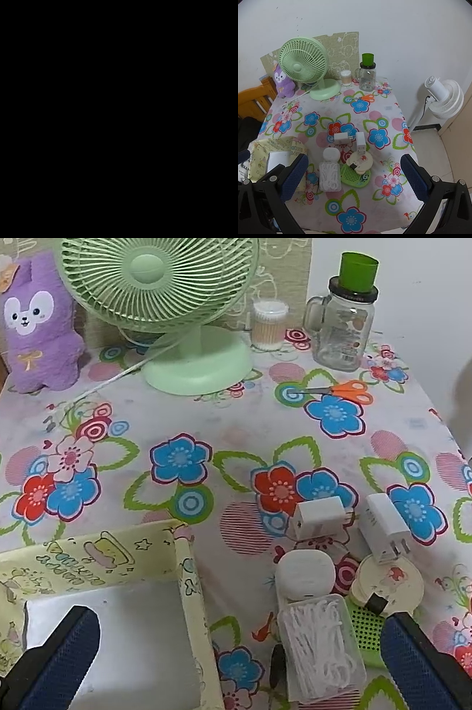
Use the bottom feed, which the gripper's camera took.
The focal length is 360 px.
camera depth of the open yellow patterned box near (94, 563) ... 28.9 cm.
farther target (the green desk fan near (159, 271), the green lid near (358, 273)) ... The green lid.
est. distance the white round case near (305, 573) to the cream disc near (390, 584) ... 9.4 cm.
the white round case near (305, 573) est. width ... 5.5 cm.
